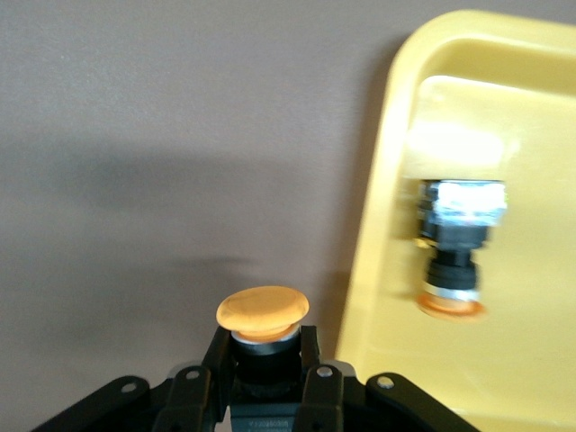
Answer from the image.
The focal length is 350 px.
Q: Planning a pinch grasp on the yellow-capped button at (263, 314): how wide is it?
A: ~3.5 cm
